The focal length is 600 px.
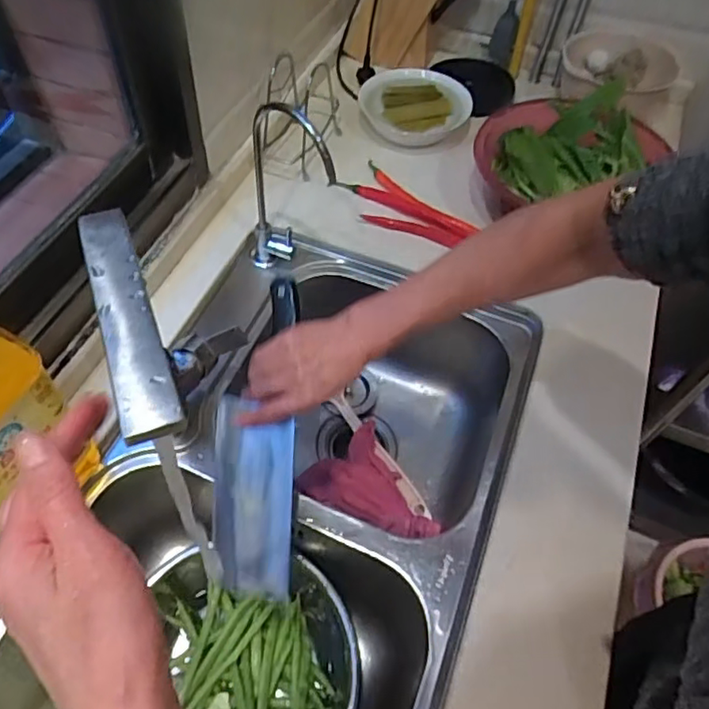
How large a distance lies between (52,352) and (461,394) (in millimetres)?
562

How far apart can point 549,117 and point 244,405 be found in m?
0.642

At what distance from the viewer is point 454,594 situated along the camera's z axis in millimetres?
608

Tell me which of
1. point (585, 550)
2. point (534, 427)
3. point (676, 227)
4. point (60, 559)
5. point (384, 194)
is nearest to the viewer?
point (60, 559)

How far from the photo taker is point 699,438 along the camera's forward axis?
3.851ft

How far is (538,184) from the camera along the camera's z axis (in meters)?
0.811

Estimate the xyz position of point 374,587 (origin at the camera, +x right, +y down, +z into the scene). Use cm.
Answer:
(2.0, 27.1, 73.7)

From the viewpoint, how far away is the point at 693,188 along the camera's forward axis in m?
0.362

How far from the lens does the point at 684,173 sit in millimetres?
377

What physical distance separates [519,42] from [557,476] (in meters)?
0.769

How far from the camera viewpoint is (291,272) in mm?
830

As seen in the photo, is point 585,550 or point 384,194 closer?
point 585,550

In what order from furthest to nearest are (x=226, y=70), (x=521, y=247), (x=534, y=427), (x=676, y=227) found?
1. (x=226, y=70)
2. (x=534, y=427)
3. (x=521, y=247)
4. (x=676, y=227)

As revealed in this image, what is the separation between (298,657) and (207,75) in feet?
2.900

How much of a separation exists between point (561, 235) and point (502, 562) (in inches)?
12.57

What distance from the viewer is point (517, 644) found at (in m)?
0.566

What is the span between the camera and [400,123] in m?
0.927

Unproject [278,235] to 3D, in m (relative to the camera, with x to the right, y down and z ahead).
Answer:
(-0.105, -0.164, 0.806)

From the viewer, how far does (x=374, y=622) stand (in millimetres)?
730

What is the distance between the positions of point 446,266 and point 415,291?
0.117ft

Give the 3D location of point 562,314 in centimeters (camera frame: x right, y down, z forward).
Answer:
(25.1, -5.2, 76.2)

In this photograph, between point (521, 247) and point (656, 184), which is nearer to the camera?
point (656, 184)

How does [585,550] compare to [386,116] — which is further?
[386,116]
